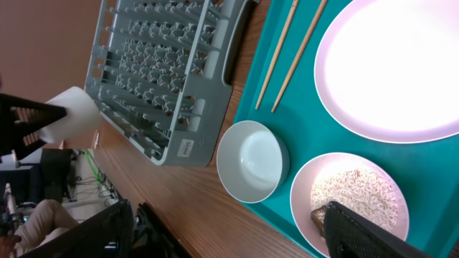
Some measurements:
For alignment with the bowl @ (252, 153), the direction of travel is right.
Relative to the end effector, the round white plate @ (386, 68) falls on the right.
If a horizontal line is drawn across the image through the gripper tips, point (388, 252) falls below it.
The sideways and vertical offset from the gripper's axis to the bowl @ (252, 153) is 2 in to the right and 5 in down.
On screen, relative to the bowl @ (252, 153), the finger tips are lower.
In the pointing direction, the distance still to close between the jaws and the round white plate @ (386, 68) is 8 in.
